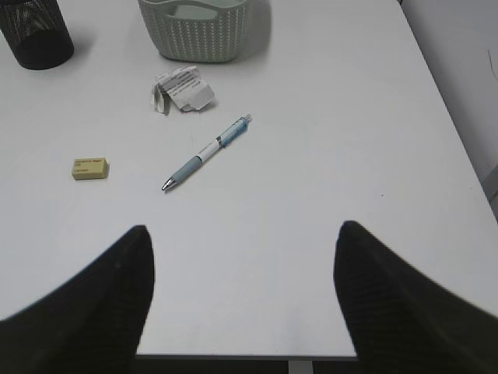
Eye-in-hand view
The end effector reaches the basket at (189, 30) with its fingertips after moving 6.4 cm to the left, 3.6 cm up and 41.6 cm forward.
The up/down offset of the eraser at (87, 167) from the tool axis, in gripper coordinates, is 8.9 cm down.
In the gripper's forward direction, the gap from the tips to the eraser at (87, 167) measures 27.5 cm.
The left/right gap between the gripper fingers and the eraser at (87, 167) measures 16.3 cm to the left.
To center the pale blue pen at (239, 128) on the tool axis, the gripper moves 0.3 cm to the left and 6.5 cm down.
